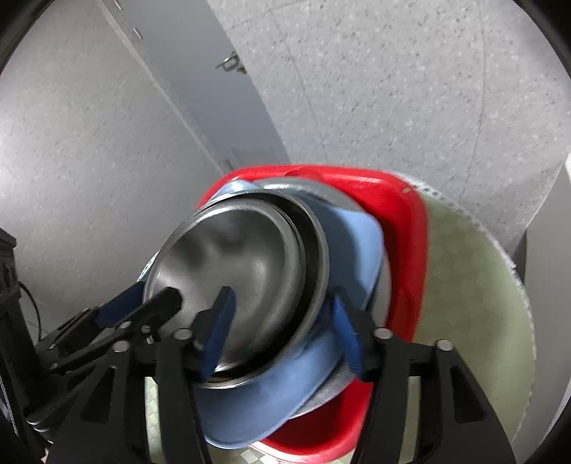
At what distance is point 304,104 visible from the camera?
70.1 centimetres

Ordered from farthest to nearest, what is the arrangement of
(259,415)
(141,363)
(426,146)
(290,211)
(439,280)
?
(426,146), (439,280), (290,211), (259,415), (141,363)

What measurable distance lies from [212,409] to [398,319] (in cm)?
11.4

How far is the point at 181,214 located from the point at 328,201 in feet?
5.70

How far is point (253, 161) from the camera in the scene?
1.45 m

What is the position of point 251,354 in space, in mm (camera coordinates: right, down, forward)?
(-15, 60, 98)

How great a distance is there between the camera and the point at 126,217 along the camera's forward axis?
1.31 m

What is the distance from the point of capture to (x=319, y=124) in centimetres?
74.2

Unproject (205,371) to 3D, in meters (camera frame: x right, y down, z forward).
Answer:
(-0.027, 0.048, 0.064)

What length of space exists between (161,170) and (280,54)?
4.027 ft

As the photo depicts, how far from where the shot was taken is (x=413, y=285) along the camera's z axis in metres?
0.10

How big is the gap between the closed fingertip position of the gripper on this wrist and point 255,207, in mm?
59

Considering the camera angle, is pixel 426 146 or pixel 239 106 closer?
pixel 426 146

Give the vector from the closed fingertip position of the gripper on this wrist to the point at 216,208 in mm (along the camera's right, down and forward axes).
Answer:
(-48, -57, 25)

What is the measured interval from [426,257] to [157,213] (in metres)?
1.74

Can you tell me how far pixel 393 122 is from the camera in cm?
54.9

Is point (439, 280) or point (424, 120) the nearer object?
point (439, 280)

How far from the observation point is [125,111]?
100.2cm

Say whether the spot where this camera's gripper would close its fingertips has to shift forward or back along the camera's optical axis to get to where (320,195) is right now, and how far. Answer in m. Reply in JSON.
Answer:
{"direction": "forward", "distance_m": 0.029}

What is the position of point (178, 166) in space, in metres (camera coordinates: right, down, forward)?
(-0.783, -0.525, 1.481)

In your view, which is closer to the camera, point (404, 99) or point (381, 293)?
point (381, 293)

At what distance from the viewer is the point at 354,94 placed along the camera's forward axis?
54.8 centimetres

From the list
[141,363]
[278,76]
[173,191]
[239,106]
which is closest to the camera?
[141,363]

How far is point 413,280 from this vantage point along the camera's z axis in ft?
0.34

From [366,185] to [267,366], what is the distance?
139 mm

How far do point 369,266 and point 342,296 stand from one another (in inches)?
1.06

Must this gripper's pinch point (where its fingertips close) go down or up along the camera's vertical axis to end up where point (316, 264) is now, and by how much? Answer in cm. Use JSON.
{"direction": "up", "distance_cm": 2.2}
